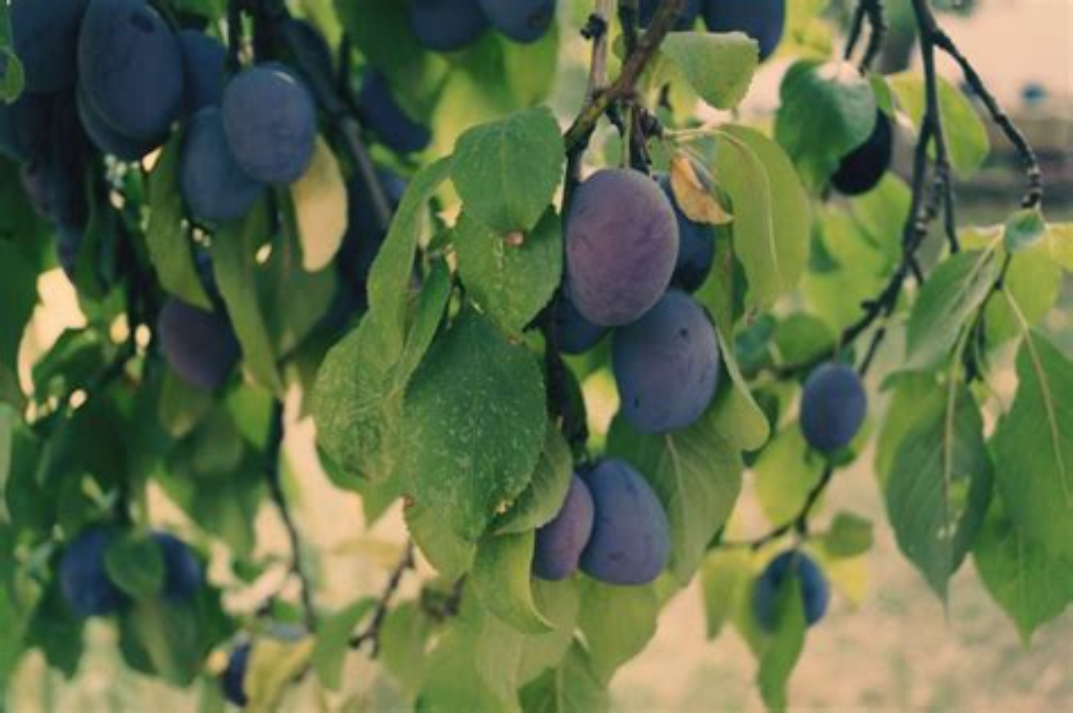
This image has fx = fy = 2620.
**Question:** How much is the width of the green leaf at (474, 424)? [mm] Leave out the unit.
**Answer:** 34

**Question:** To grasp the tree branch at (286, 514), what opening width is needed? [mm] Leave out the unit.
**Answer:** 4

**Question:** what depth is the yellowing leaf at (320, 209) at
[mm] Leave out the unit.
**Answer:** 801

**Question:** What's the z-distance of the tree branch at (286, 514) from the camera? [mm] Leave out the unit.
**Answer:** 986

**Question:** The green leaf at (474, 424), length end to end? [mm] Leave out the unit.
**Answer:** 54

